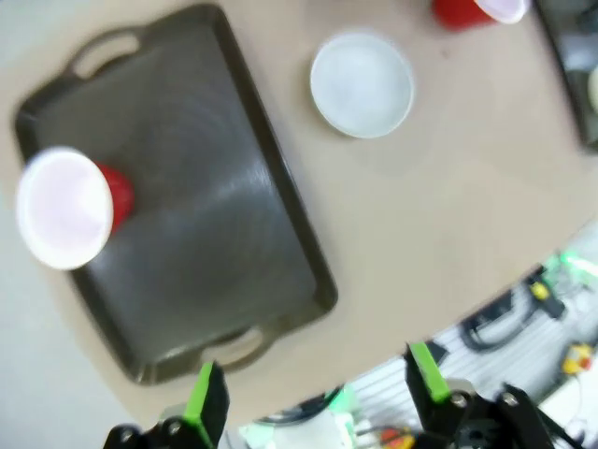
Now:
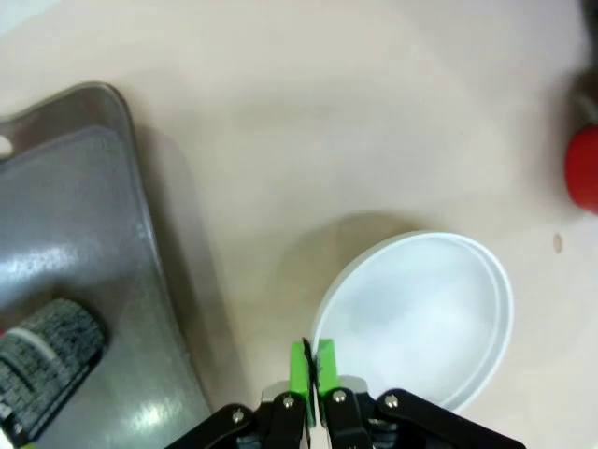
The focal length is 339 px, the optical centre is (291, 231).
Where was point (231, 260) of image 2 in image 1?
[258, 75]
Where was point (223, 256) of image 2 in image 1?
[255, 74]
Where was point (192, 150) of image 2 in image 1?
[233, 32]
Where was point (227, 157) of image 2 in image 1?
[249, 33]
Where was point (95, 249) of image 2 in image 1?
[190, 82]
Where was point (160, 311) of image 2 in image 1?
[228, 103]
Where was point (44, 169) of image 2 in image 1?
[157, 51]
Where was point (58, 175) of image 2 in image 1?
[166, 52]
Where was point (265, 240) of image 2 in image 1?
[272, 64]
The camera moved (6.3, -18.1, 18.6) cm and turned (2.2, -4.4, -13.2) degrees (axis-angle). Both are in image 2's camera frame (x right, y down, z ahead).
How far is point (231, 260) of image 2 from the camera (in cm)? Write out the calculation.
Same point in image 1: (258, 75)
Lens distortion: too large to triangulate
Depth by eye ≈ 18.0 cm
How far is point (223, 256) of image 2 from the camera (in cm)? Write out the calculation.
Same point in image 1: (255, 74)
Lens distortion: too large to triangulate
Depth by eye ≈ 17.9 cm
